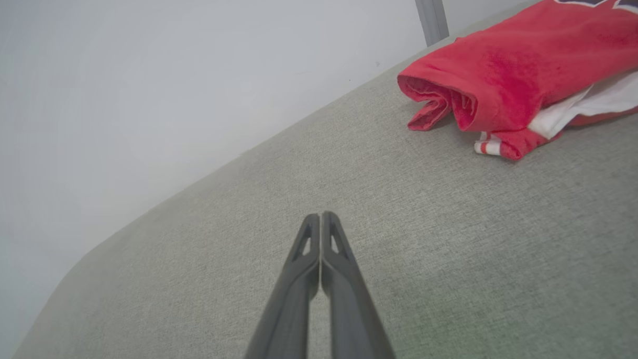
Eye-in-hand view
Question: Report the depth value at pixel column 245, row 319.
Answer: About 20.2 cm from the camera.

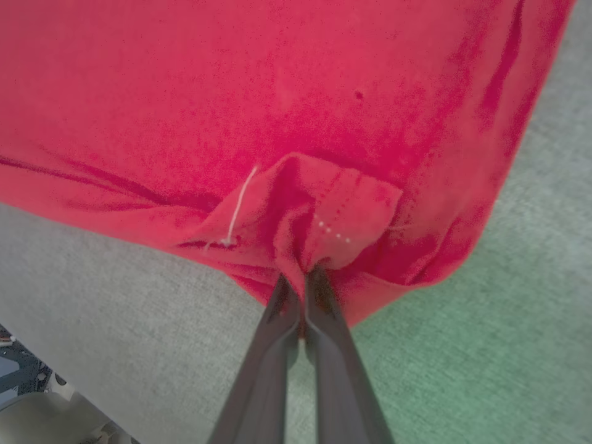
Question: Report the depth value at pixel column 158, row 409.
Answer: About 12.9 cm from the camera.

